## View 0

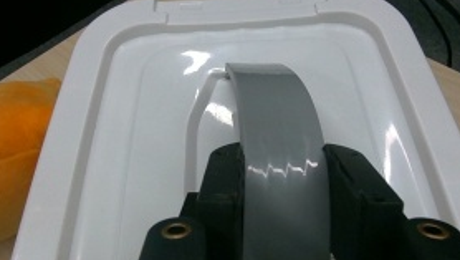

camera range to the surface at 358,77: 21 centimetres
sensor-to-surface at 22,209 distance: 25 centimetres
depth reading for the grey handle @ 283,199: 9 centimetres
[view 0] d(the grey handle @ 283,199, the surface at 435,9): 161 centimetres
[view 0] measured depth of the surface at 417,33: 132 centimetres
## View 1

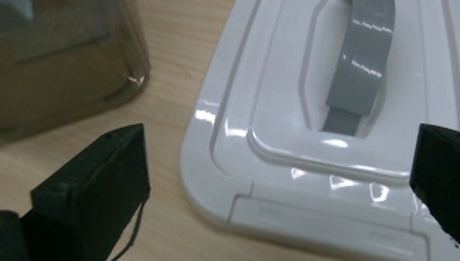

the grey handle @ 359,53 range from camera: 16 centimetres
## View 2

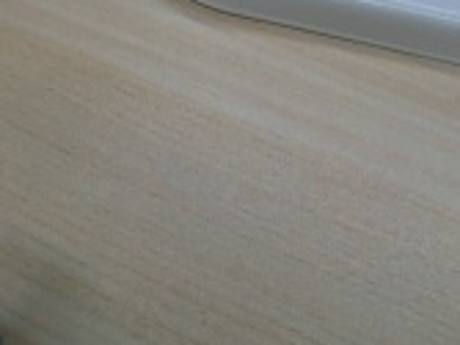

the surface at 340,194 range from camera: 11 centimetres
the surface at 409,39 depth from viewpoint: 12 centimetres
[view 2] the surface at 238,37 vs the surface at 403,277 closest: the surface at 403,277
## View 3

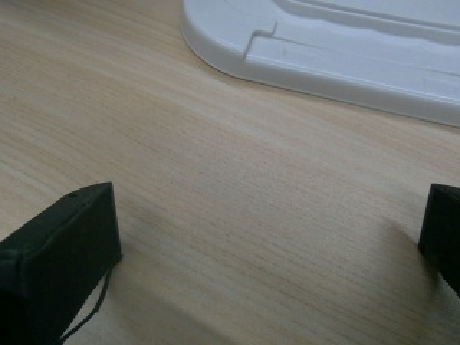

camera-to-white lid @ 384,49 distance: 13 centimetres
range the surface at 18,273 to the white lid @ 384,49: 14 centimetres
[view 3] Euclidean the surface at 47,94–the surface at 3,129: 2 centimetres
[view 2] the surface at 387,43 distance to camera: 12 centimetres
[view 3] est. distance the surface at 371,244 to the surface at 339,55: 7 centimetres
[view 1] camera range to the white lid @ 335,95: 16 centimetres
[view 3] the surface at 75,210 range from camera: 7 centimetres
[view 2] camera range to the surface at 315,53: 12 centimetres
